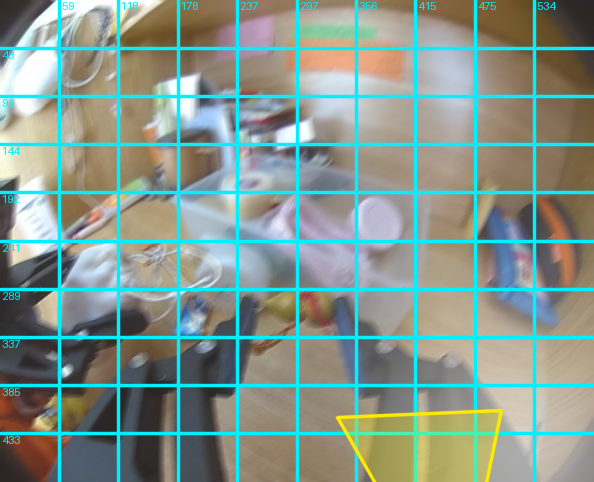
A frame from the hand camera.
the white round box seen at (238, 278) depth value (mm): 174
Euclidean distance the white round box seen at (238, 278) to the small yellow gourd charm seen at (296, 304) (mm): 75
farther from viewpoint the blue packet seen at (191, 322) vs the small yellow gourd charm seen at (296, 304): blue packet
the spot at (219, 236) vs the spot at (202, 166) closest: spot at (219, 236)
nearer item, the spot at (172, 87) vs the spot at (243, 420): spot at (243, 420)
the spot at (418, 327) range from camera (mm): 192
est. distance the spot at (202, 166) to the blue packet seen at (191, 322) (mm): 266
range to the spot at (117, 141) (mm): 329
